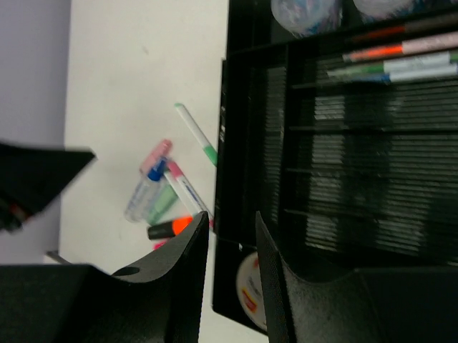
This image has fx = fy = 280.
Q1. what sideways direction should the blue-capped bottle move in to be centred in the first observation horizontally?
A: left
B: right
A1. B

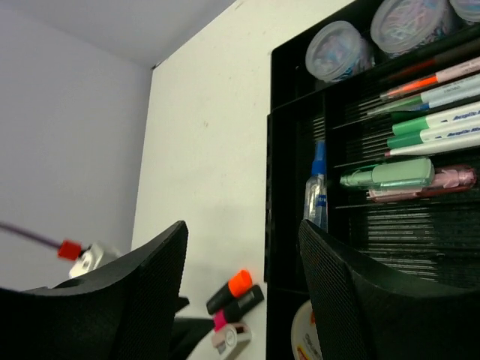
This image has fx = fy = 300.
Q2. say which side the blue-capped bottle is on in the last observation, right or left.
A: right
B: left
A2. A

